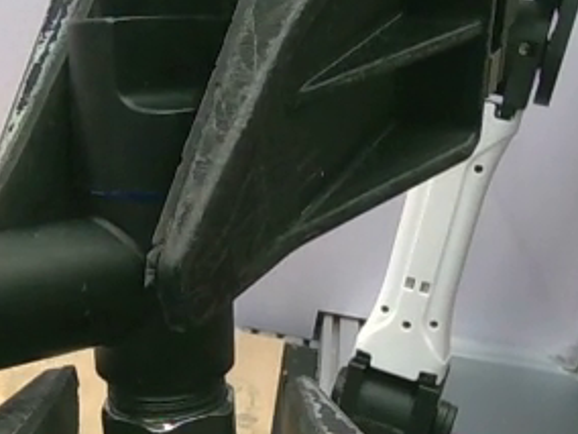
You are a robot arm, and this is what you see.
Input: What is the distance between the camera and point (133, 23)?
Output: Point (133, 23) sits about 114 mm away.
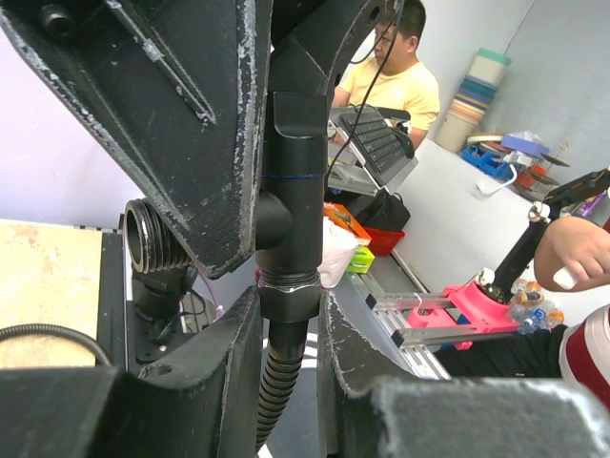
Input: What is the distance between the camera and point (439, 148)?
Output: Point (439, 148) sits about 2776 mm away.
